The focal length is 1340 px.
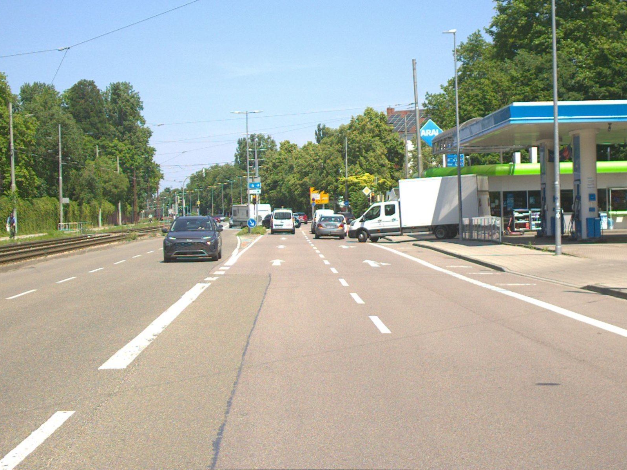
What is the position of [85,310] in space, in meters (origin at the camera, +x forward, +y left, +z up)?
(20.94, 3.56, -1.17)

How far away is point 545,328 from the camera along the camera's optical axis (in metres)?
17.8

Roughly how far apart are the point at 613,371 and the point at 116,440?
5.82 metres

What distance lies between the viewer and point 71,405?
10380 millimetres

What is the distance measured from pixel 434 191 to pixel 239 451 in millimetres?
64651

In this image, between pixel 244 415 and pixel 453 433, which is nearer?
pixel 453 433

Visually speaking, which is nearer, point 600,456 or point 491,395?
point 600,456

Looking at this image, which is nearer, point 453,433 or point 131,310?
point 453,433

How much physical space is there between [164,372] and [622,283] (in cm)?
1785

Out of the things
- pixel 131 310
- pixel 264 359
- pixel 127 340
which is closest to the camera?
pixel 264 359

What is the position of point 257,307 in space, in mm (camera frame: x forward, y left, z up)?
(21709, 909, -1165)

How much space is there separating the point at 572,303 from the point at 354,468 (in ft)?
51.9

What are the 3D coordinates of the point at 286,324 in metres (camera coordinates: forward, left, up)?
(18.12, 0.37, -1.20)

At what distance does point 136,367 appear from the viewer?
13042mm

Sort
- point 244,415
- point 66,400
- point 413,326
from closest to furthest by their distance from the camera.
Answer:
point 244,415 → point 66,400 → point 413,326

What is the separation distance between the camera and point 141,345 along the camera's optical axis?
1524cm

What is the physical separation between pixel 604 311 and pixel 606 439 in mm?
12160

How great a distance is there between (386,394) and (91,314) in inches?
392

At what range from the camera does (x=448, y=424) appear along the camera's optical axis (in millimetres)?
9645

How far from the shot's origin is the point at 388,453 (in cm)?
838

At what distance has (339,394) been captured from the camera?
1110 centimetres

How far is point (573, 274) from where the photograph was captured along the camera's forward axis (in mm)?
33214

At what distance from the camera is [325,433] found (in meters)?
9.13
